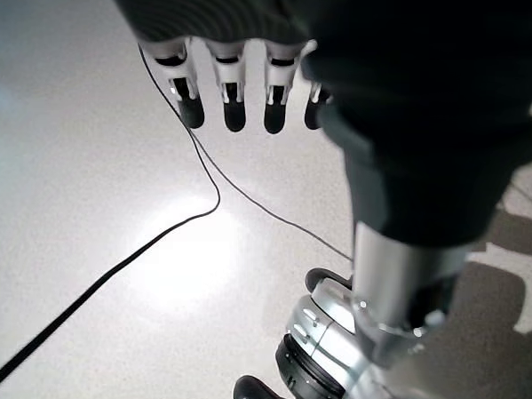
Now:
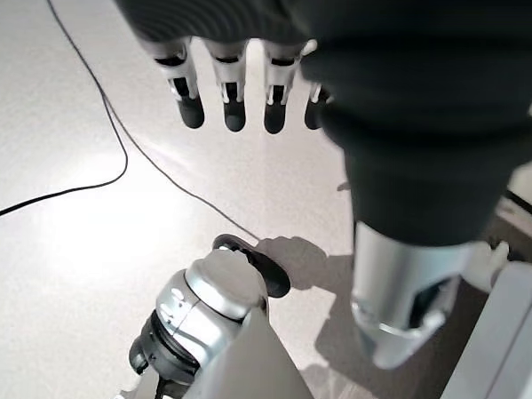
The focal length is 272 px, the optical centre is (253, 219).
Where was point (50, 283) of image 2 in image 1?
[157, 320]
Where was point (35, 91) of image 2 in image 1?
[142, 148]
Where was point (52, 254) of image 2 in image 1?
[158, 292]
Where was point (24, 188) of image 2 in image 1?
[134, 232]
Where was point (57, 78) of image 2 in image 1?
[159, 134]
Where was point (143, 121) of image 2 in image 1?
[232, 162]
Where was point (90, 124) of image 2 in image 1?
[187, 171]
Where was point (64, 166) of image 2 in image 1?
[166, 210]
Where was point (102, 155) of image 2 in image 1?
[197, 195]
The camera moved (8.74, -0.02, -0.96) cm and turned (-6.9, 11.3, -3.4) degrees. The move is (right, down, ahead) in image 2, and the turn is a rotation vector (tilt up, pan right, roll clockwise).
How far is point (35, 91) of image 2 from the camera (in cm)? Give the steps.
Match in image 1: (142, 148)
Lens distortion: too large to triangulate
Estimated depth ≈ 66.1 cm
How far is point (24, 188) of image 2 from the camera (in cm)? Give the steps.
Match in image 1: (134, 232)
Lens distortion: too large to triangulate
Estimated depth ≈ 62.5 cm
